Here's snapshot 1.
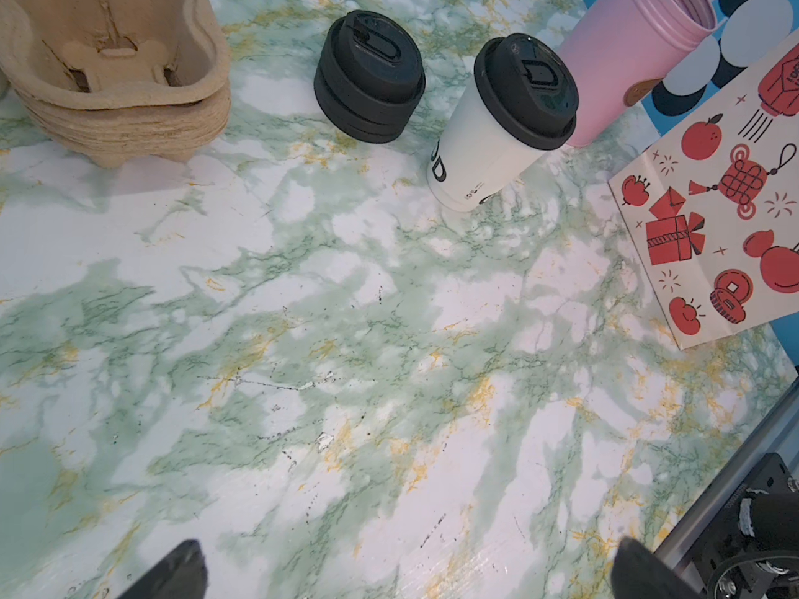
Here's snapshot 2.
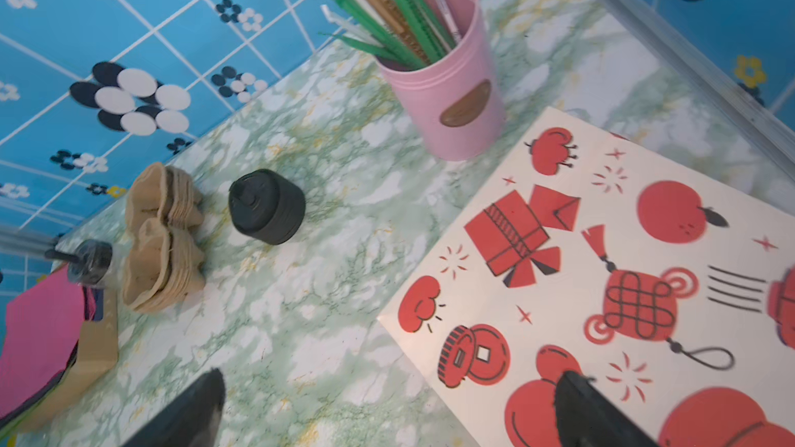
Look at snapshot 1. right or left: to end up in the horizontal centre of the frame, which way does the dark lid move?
left
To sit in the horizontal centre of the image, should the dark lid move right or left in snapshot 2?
right
